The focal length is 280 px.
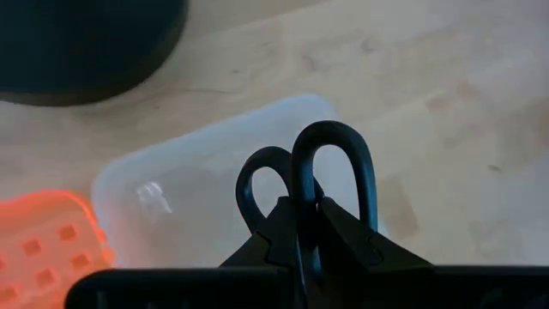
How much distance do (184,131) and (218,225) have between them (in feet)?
0.202

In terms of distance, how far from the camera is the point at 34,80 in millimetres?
133

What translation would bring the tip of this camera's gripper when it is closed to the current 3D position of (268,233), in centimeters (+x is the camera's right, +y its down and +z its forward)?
(-1.2, 0.1, -3.5)

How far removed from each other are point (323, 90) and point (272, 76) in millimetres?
39

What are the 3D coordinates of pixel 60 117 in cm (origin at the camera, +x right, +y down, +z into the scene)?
(-12.4, -2.3, 15.8)

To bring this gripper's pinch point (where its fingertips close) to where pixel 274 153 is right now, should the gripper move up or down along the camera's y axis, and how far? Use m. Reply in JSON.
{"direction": "up", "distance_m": 0.021}

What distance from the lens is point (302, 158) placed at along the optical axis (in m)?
0.093

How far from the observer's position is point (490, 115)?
0.800 feet

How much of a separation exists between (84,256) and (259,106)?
13.4 cm

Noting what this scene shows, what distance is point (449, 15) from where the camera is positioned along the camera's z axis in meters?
0.242

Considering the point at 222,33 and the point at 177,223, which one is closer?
the point at 177,223

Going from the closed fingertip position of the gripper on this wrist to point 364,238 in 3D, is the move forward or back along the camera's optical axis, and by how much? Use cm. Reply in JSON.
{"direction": "back", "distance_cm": 3.9}

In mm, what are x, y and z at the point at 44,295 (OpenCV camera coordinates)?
(-123, 73, 145)

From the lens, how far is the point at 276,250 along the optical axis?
0.065 m

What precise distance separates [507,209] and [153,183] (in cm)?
28.6

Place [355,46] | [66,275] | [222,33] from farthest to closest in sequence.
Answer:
[355,46] → [222,33] → [66,275]

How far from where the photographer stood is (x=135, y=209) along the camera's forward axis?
161 millimetres

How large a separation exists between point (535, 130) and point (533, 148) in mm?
18

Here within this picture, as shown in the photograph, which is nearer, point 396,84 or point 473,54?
point 396,84

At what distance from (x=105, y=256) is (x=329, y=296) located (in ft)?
0.438

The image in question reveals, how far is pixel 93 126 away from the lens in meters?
0.162

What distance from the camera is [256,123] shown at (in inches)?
7.27

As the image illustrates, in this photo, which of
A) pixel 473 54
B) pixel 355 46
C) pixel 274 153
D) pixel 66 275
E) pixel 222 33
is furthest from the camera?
pixel 473 54

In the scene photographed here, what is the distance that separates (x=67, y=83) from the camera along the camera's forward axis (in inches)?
5.38

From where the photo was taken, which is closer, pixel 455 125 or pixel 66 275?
pixel 66 275

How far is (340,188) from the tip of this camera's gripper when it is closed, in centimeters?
8.4

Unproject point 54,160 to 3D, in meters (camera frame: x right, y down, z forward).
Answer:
(-0.125, 0.001, 0.155)
